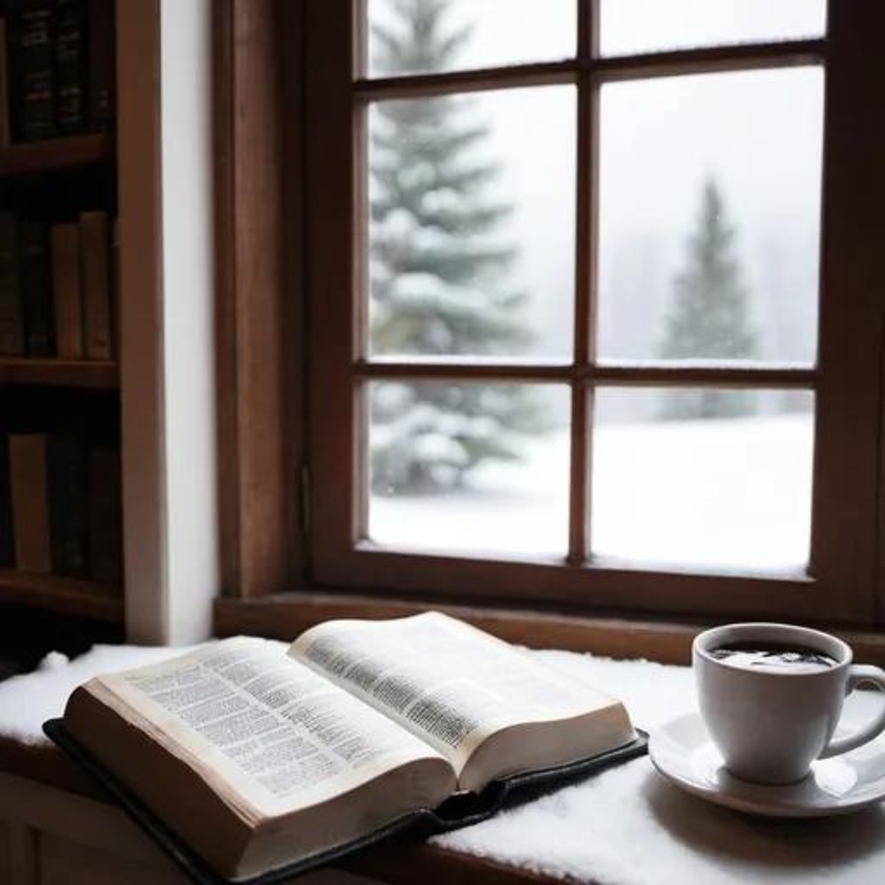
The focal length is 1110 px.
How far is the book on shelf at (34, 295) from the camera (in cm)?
131.7
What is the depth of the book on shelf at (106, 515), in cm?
129.4
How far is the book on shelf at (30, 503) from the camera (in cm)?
135.4
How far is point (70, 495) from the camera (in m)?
1.33
